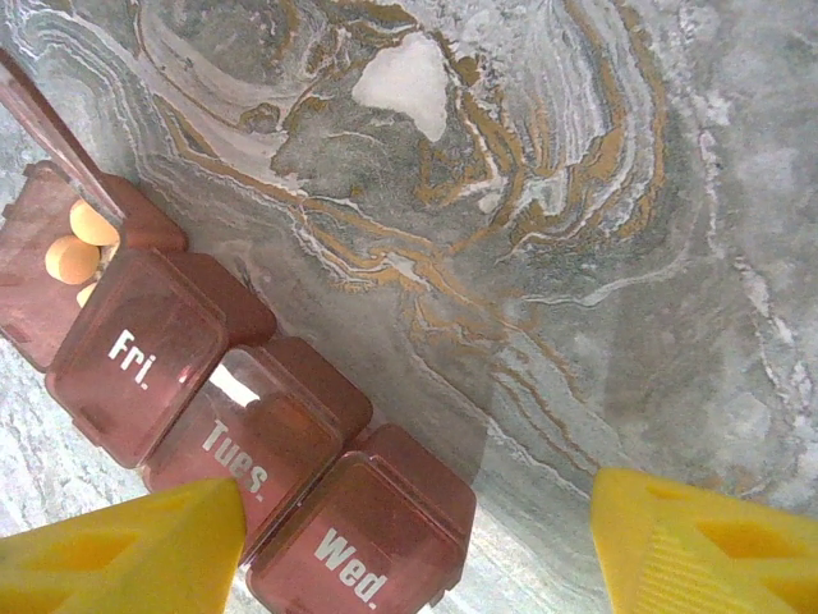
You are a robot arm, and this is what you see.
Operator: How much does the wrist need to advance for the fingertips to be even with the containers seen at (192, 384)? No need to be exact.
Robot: 0.01m
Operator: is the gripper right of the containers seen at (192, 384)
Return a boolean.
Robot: True
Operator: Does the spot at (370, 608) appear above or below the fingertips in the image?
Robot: Below
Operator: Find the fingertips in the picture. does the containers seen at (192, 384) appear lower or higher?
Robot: Higher
